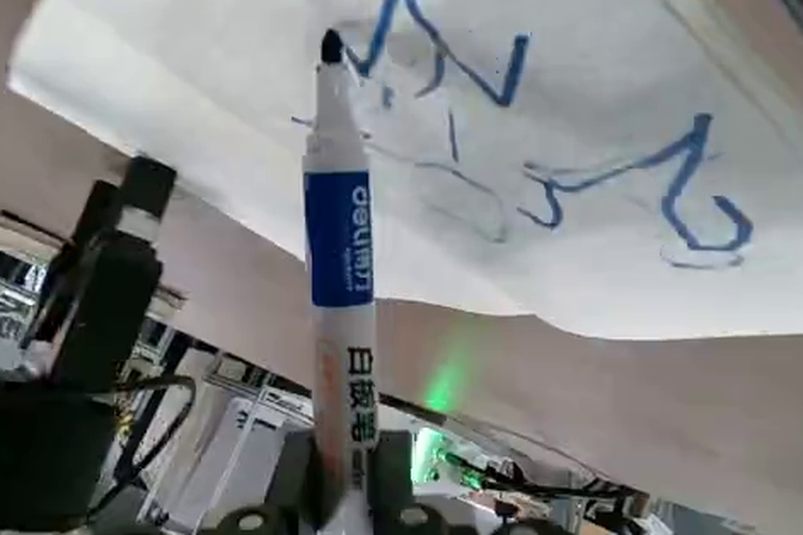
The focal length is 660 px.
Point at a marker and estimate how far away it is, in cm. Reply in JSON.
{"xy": [336, 162], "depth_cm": 13.3}
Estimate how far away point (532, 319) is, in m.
0.318
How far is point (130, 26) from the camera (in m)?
0.175
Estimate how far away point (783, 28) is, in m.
0.103
